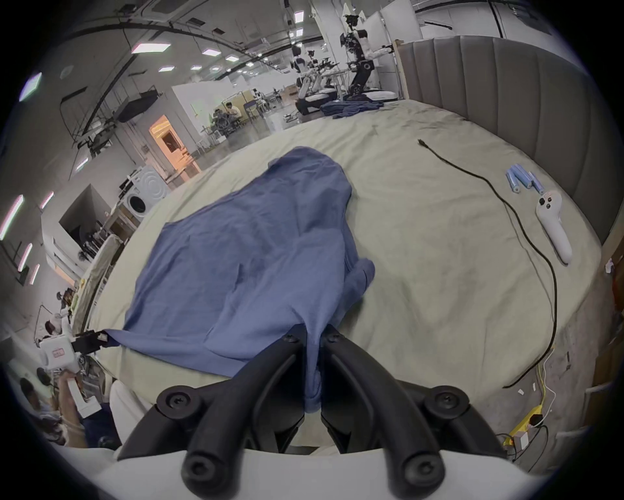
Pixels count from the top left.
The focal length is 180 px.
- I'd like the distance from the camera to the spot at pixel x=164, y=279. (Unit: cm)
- 35.0 cm
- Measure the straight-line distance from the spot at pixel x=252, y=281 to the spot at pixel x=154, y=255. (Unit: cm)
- 47.2 cm
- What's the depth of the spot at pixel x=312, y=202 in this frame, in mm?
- 305 mm
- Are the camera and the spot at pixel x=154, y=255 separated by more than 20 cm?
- Yes
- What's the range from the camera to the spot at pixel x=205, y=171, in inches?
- 35.3 in
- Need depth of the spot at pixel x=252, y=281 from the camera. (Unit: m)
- 0.254 m
